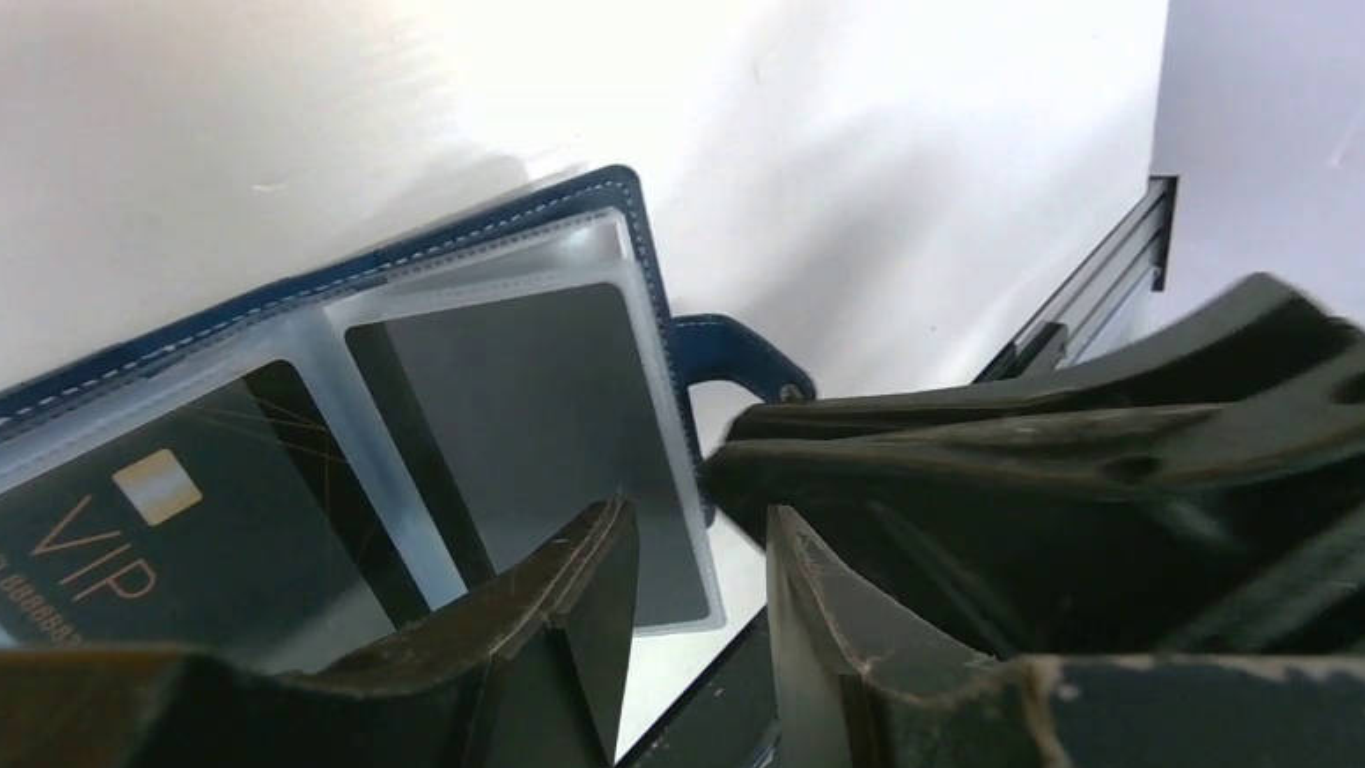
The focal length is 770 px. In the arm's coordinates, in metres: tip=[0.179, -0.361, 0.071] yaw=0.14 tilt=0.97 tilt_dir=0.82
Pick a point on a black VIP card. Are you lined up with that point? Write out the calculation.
Black VIP card: pixel (199, 536)
Spot straight below the gripper: (635, 490)
Gap right in the image ≈ -0.071 m
Gap up in the image ≈ 0.006 m (as if seen from straight overhead; perspective puts the point's pixel below the landing spot)
Image right, in the arm's axes = (cos(yaw), sin(yaw)) = (cos(0.14), sin(0.14)) = (0.990, 0.140)
Image up, in the arm's axes = (-sin(yaw), cos(yaw)) = (-0.140, 0.990)
Move = gap right × image right + gap up × image up = -0.071 × (0.990, 0.140) + 0.006 × (-0.140, 0.990) = (-0.071, -0.004) m
Goal = tip + move = (0.179, -0.361) + (-0.071, -0.004) = (0.108, -0.365) m
Distance to move = √((-0.071)² + (-0.004)²) = 0.071 m
Lined up (within 0.02 m)? 0.071 ≥ 0.02, so no
